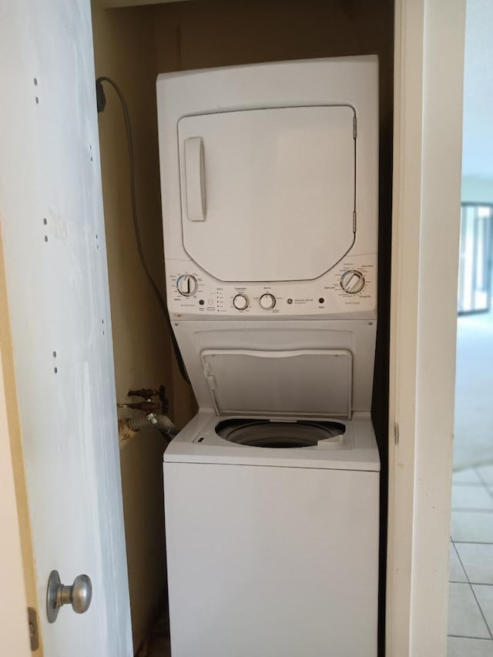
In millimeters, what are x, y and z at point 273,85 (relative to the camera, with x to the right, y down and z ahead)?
(80, -729, 1478)

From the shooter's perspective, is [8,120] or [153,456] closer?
[8,120]

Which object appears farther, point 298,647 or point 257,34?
point 257,34

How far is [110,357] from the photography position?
1.00 meters

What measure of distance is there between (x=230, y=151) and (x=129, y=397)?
36.1 inches

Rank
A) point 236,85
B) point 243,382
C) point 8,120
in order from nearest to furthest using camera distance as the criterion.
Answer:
point 8,120 < point 236,85 < point 243,382

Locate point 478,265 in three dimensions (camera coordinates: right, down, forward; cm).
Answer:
(460, -125, 977)

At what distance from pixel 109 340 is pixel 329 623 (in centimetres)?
116

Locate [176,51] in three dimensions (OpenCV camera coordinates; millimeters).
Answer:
(-297, -1170, 2082)

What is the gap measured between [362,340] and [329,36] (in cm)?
125

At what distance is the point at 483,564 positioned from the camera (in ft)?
7.91

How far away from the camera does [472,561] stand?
244 centimetres

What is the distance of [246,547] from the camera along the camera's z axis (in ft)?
5.06

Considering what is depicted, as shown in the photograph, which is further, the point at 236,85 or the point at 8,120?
the point at 236,85

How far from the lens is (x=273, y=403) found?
1842 millimetres

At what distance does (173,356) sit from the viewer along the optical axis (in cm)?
229

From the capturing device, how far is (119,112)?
1756mm

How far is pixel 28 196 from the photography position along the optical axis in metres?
0.67

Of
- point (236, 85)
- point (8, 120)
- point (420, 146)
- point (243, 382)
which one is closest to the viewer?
point (8, 120)

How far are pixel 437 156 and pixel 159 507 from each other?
5.52ft

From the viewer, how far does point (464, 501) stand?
295cm

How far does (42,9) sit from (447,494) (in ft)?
4.60

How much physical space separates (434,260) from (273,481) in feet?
2.59
